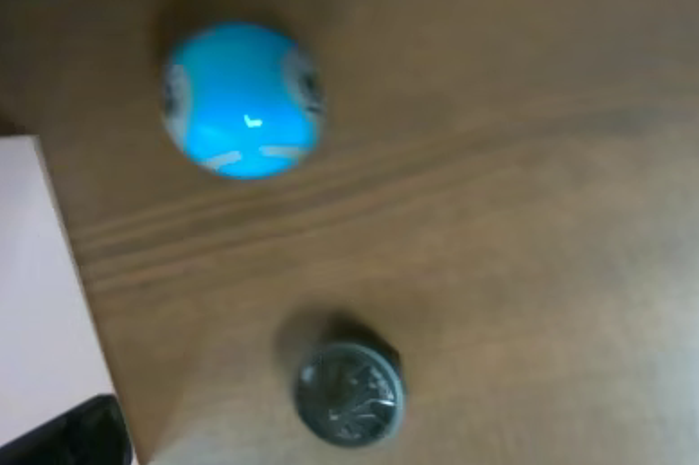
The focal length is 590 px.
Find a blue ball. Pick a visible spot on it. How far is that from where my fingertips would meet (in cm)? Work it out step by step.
Where the fingertips would meet: pixel (406, 427), depth ≈ 9.5 cm
Blue ball: pixel (243, 96), depth ≈ 20.9 cm
Forward = object depth - fingertip depth = 20.9 - 9.5 = 11.4 cm
Right of the fingertips ≈ -5.9 cm
Down from the fingertips ≈ -7.7 cm
Total distance = √(forward² + right² + down²) = √(11.4² + (-5.9)² + (-7.7)²) = 15.0 cm
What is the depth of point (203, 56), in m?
0.21
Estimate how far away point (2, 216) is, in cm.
25.3
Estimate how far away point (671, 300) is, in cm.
25.3
